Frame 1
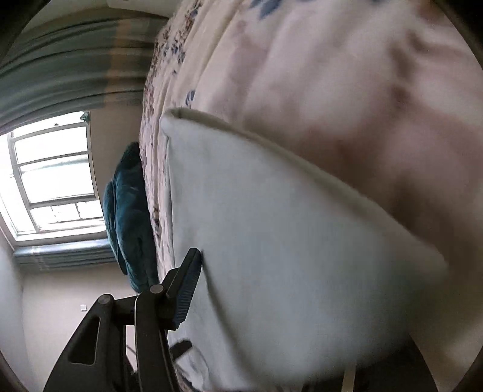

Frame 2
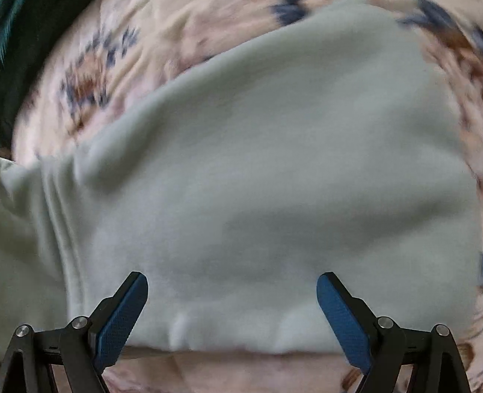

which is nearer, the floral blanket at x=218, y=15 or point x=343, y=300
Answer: Point x=343, y=300.
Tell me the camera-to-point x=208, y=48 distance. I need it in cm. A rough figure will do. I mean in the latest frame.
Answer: Close to 17cm.
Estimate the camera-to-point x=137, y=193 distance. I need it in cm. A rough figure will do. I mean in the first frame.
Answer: The camera is 86cm from point x=137, y=193.
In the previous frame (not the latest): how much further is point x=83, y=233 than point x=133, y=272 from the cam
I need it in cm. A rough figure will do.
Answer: Point x=83, y=233 is farther by 86cm.
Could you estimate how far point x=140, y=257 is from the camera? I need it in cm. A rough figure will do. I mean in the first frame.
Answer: Roughly 76cm from the viewpoint.
